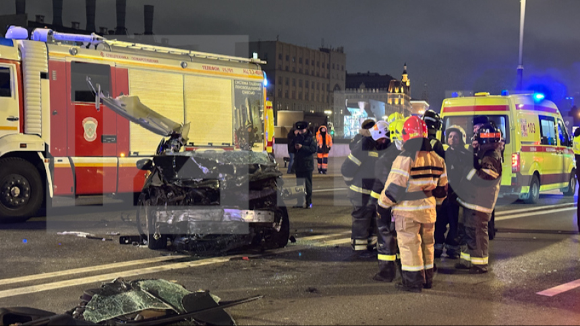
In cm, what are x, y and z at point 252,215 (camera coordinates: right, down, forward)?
(-46, 64, 687)

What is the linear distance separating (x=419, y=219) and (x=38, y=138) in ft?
23.6

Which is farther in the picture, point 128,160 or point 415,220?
point 128,160

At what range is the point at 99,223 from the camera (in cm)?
952

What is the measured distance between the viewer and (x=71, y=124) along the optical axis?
1020cm

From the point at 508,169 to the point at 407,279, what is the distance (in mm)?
7410

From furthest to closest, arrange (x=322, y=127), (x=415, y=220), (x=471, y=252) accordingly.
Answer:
1. (x=322, y=127)
2. (x=471, y=252)
3. (x=415, y=220)

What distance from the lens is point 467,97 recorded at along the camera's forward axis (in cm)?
1234

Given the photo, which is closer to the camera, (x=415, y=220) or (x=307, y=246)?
(x=415, y=220)

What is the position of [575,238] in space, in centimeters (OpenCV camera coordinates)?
(441, 117, 866)

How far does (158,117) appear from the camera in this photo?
38.0ft

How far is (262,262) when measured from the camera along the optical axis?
22.1 ft

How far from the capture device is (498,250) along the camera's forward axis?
767 centimetres

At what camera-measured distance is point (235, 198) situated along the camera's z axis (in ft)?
22.4

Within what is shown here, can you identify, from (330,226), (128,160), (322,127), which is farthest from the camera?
(322,127)

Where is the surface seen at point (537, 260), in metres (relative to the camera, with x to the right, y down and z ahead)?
(3.10, 1.23, 7.04)

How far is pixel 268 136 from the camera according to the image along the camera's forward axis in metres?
14.4

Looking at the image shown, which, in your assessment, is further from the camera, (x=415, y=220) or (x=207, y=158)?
(x=207, y=158)

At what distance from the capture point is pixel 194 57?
40.4 ft

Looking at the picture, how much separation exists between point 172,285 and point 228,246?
2073 mm

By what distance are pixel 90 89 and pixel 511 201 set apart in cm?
977

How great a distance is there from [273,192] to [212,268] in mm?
1321

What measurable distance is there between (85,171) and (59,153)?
57 cm
